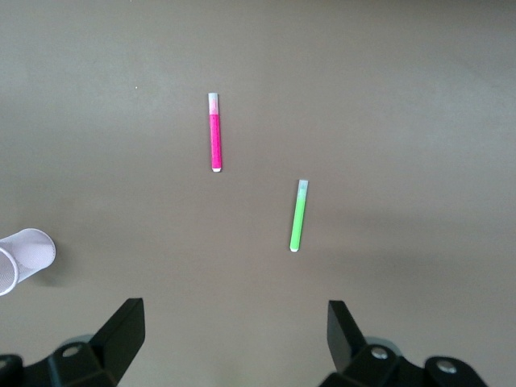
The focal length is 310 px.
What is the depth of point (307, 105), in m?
0.530
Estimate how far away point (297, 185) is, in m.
0.556
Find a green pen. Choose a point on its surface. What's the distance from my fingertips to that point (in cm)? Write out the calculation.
Where the fingertips would meet: at (239, 308), depth ≈ 16.4 cm
Green pen: at (298, 214), depth ≈ 55.8 cm
Forward = object depth - fingertip depth = 55.8 - 16.4 = 39.4 cm
Right of the fingertips ≈ 8.0 cm
Down from the fingertips ≈ -2.4 cm
Total distance = sqrt(forward^2 + right^2 + down^2) = sqrt(39.4^2 + 8.0^2 + (-2.4)^2) = 40.3 cm
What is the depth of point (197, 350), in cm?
62.5
